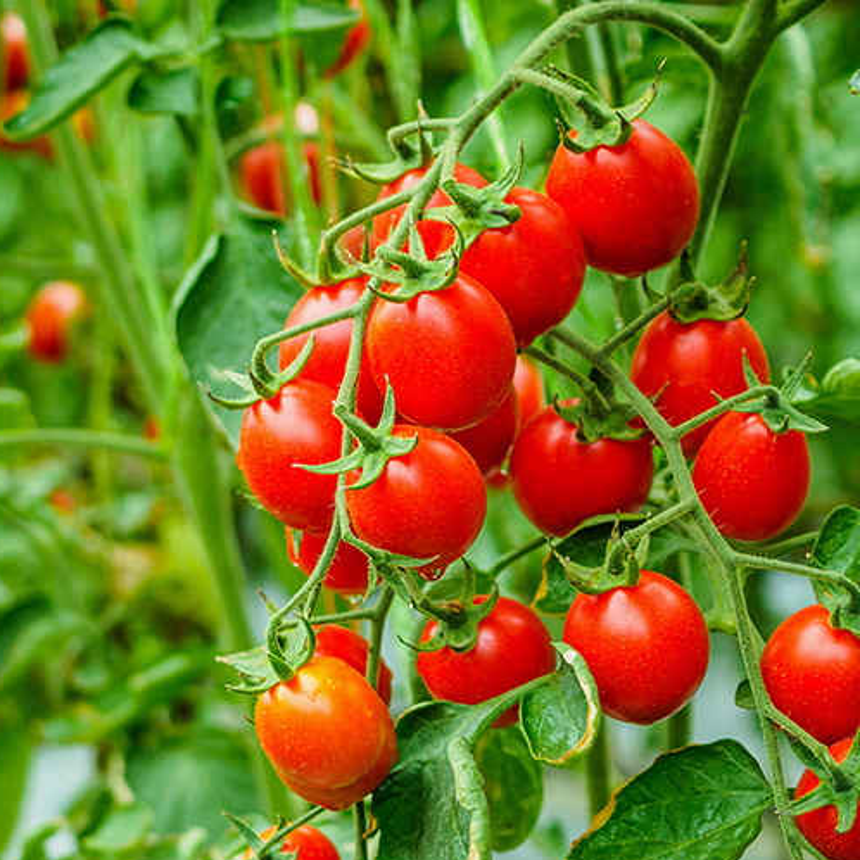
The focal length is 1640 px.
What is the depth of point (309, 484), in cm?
31.6
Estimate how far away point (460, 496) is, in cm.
30.6
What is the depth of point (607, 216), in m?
0.328
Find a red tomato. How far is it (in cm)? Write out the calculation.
Position in the image: (629, 201)
Endpoints: (556, 151), (688, 240)
Span in pixels = √((688 - 556)² + (240 - 151)²) = 159 px
Real span ≈ 3.2 cm
Distance from the camera = focal length × real span / span in pixels = 1640 × 3.2 / 159 = 33.0 cm
